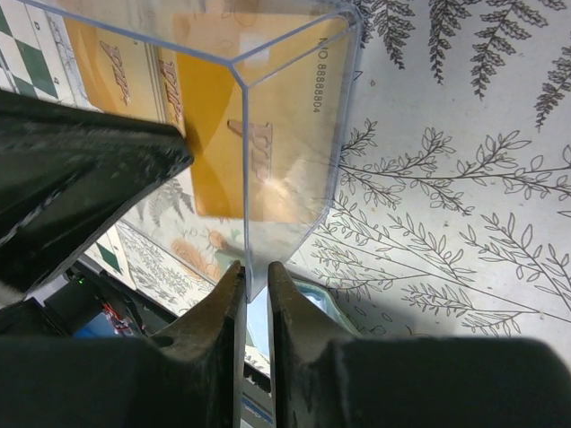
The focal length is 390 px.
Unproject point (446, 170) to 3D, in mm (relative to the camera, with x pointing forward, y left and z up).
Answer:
(140, -56, 15)

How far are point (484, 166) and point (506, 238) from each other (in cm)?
2.9

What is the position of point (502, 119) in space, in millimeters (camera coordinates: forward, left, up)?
(120, -65, 28)

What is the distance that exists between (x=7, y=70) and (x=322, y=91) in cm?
30.7

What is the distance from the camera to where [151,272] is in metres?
0.38

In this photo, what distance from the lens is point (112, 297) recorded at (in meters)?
0.50

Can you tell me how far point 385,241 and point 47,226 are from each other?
136mm

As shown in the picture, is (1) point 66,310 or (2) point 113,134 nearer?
(2) point 113,134

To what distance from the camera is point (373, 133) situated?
0.15 m

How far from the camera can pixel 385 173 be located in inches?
6.11

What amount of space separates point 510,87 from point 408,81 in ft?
0.10

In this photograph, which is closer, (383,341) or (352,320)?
(383,341)

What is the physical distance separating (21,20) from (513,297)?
0.33 metres

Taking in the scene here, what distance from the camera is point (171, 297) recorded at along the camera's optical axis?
0.39m

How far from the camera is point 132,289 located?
17.60 inches

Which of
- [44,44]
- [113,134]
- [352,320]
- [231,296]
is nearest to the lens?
[231,296]

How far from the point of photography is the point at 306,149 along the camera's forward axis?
6.22 inches

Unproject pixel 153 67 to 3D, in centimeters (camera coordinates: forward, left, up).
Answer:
(18.7, 6.5, 7.2)

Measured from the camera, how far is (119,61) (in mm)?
201

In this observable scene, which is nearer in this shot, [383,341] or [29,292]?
[383,341]

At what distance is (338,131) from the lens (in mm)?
154

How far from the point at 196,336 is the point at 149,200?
0.23 m

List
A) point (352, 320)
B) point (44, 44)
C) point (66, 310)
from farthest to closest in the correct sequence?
point (66, 310) → point (44, 44) → point (352, 320)
